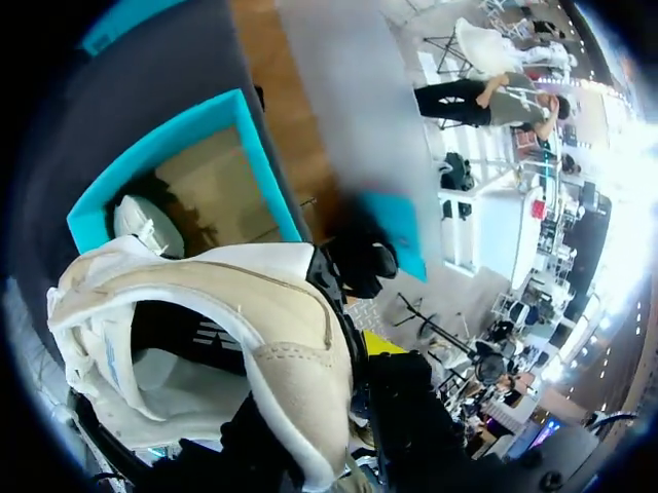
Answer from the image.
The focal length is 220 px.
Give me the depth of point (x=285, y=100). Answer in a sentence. Point (x=285, y=100) has a depth from the camera of 0.90 meters.
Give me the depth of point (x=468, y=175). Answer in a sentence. Point (x=468, y=175) has a depth from the camera of 1.26 meters.
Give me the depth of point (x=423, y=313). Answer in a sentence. Point (x=423, y=313) has a depth from the camera of 2.12 meters.
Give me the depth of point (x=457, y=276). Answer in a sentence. Point (x=457, y=276) has a depth from the camera of 2.26 meters.
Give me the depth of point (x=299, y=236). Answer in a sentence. Point (x=299, y=236) has a depth from the camera of 0.28 meters.
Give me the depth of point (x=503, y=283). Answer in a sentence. Point (x=503, y=283) has a depth from the camera of 3.45 meters.
